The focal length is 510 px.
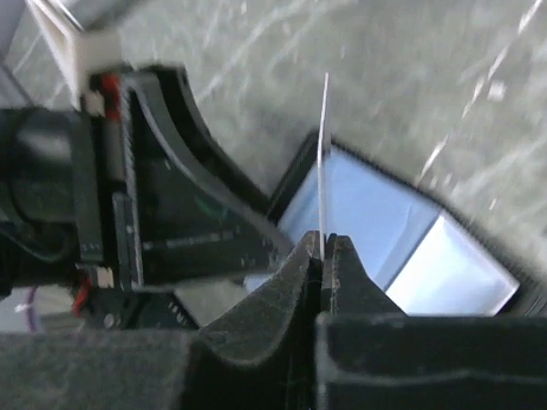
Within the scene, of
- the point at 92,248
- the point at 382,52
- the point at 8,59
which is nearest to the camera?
the point at 92,248

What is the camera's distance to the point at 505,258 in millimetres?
253

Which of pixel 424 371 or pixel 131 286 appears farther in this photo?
pixel 131 286

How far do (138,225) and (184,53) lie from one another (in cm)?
21.6

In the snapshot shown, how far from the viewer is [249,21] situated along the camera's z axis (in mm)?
378

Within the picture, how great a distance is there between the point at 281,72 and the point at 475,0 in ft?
0.458

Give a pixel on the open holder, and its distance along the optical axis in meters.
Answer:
(407,238), 0.290 meters

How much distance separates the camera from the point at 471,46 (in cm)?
26.7

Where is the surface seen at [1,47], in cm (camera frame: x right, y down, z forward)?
(-30.9, -18.2, 63.1)

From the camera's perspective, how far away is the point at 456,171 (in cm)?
27.1

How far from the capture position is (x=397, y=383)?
0.031 metres

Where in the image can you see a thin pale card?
(324, 155)

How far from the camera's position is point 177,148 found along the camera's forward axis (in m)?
0.243

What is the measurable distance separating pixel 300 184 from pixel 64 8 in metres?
0.174

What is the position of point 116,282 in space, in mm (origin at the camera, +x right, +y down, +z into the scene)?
(-72, 36, 255)

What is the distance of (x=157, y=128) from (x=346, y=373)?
0.707 ft

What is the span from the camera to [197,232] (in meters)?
0.264

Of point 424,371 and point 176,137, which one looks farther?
point 176,137

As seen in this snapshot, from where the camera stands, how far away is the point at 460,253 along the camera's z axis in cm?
26.9
